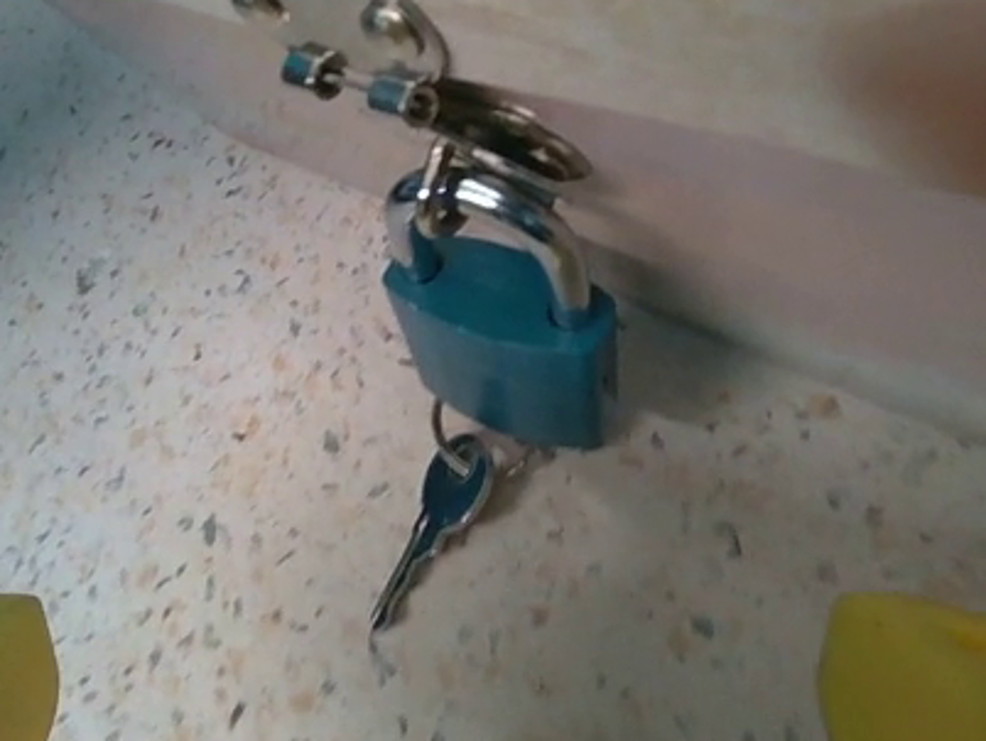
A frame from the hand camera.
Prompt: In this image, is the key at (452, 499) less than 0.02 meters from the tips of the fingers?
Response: No.

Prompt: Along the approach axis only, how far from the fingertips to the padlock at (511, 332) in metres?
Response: 0.018

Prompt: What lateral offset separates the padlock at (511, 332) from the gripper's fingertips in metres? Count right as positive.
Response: 0.008

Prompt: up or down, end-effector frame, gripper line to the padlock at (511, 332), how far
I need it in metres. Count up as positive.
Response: 0.024

